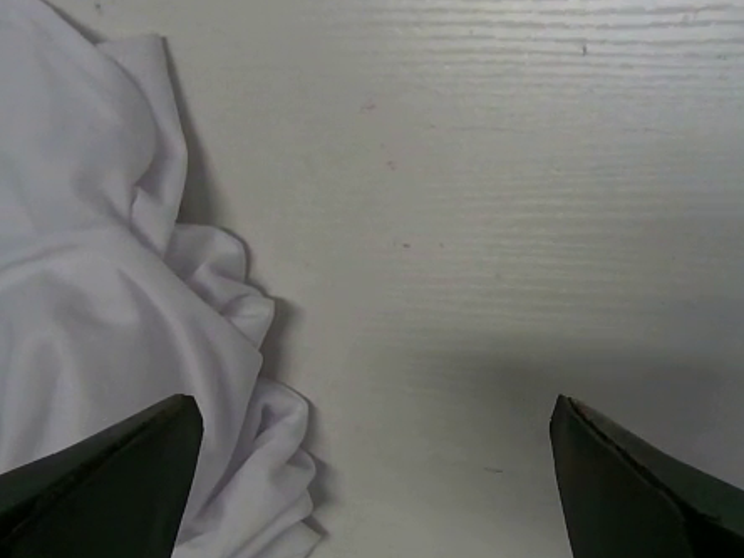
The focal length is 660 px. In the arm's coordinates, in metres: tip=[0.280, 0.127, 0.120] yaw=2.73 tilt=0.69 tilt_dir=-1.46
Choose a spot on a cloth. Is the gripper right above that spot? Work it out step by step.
Cloth: pixel (87, 309)
Where the gripper would land: (496, 303)
Error right in the image ≈ -0.142 m
Error up in the image ≈ -0.004 m
Image right, in the arm's axes = (cos(yaw), sin(yaw)) = (cos(2.73), sin(2.73)) = (-0.916, 0.400)
Image up, in the arm's axes = (-sin(yaw), cos(yaw)) = (-0.400, -0.916)
Move = error right × image right + error up × image up = -0.142 × (-0.916, 0.400) + (-0.004) × (-0.400, -0.916) = (0.132, -0.053) m
Target = tip + move = (0.280, 0.127) + (0.132, -0.053) = (0.412, 0.074) m
Distance to move = √(0.132² + (-0.053)²) = 0.142 m
Lined up (within 0.02 m)? 0.142 ≥ 0.02, so no
